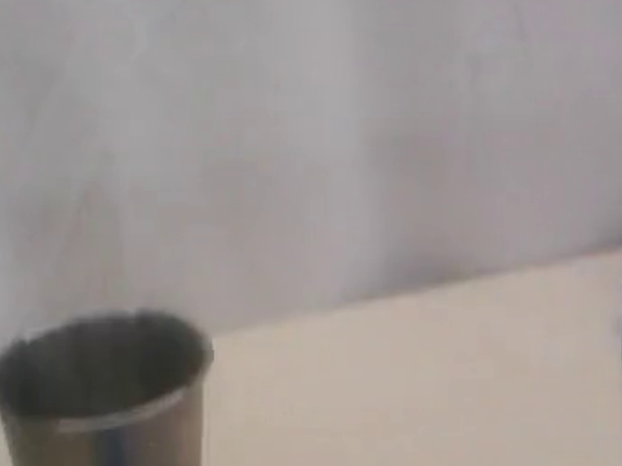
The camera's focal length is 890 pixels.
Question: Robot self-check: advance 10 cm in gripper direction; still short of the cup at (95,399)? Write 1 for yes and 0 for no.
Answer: 1

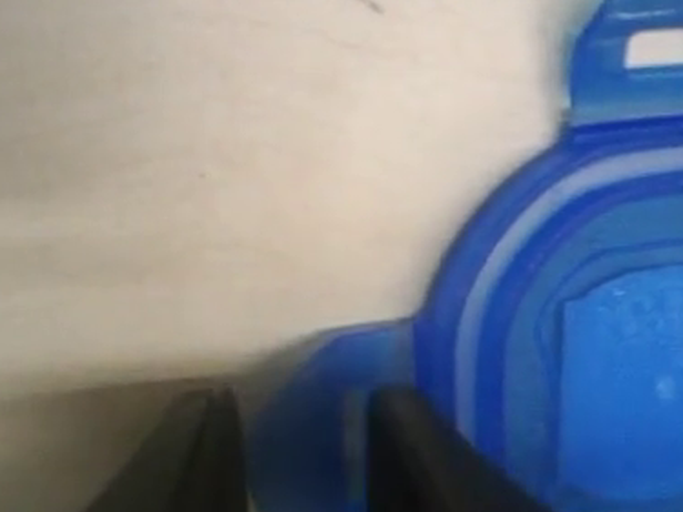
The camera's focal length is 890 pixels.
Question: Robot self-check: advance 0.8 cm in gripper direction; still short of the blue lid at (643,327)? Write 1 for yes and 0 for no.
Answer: 1

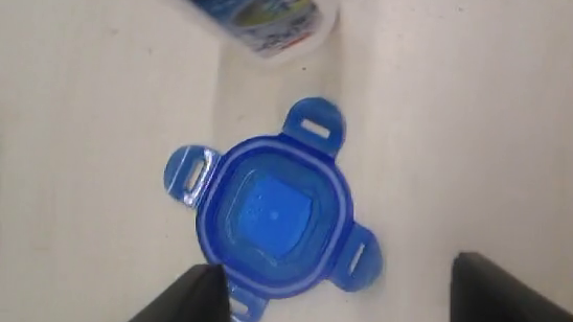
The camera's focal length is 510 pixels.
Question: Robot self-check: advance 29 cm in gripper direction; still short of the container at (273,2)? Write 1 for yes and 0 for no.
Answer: 0

